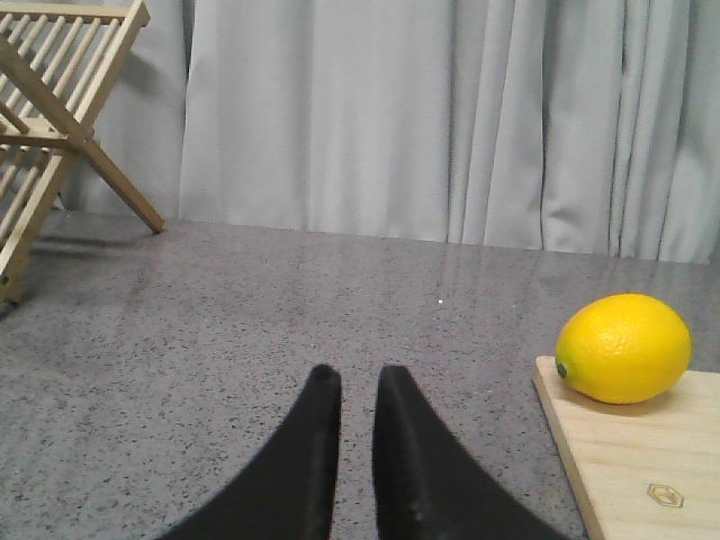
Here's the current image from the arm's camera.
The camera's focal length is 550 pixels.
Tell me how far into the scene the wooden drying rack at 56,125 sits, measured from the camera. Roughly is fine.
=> 508 millimetres
